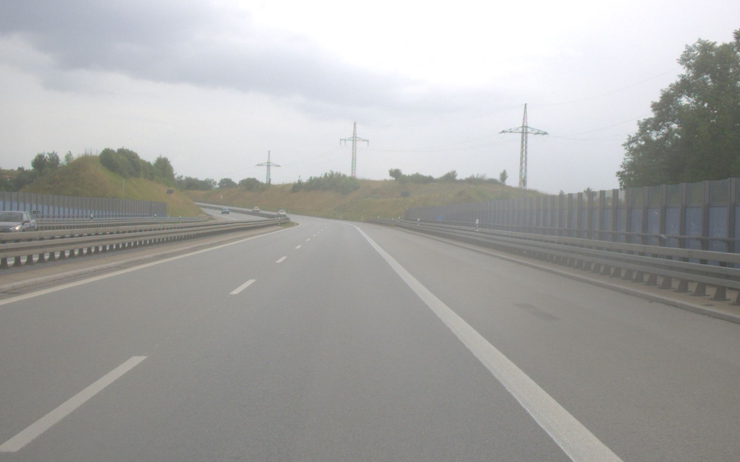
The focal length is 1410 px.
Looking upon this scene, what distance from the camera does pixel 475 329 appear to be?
61.7 feet

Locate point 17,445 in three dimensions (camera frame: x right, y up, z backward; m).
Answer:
(-2.28, -1.38, -9.11)

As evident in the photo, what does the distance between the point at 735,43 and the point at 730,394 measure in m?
36.7

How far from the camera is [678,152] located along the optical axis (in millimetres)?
47590

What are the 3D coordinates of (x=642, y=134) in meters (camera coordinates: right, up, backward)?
(9.38, 3.31, -48.58)

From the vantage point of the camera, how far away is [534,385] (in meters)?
12.6

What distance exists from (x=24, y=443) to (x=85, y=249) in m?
31.0

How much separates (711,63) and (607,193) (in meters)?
6.21

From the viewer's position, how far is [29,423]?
33.0 ft

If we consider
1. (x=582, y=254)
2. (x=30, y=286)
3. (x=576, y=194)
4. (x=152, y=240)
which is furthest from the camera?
(x=152, y=240)

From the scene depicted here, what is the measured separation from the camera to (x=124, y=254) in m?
42.5

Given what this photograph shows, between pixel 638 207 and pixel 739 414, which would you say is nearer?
pixel 739 414

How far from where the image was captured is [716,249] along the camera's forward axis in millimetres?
29480

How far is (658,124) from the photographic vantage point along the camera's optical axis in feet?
160

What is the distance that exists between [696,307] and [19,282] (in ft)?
42.1

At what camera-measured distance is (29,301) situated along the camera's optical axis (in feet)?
77.9

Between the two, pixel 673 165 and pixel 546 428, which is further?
pixel 673 165

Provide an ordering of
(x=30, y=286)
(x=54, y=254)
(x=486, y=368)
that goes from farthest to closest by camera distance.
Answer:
(x=54, y=254) > (x=30, y=286) > (x=486, y=368)

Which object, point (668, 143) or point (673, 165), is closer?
point (673, 165)

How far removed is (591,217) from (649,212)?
27.6 feet

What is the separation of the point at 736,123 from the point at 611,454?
34.8 metres

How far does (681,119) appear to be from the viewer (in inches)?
1838

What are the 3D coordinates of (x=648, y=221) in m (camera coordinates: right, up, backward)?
(7.32, 0.25, -37.03)
